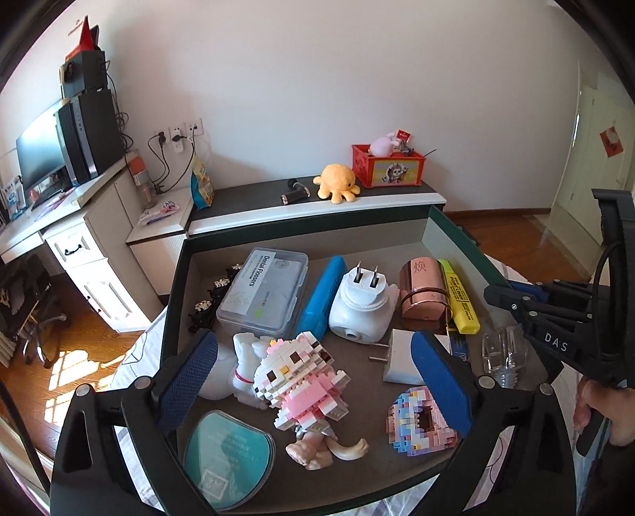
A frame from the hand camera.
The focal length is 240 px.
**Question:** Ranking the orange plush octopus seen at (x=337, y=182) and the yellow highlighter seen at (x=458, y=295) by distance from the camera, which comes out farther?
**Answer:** the orange plush octopus

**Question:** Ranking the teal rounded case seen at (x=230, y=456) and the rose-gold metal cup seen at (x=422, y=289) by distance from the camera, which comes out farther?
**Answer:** the rose-gold metal cup

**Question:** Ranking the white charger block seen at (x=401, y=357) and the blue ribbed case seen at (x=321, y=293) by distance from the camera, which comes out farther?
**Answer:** the blue ribbed case

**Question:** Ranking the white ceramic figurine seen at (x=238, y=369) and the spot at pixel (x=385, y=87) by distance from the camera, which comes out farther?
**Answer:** the spot at pixel (x=385, y=87)

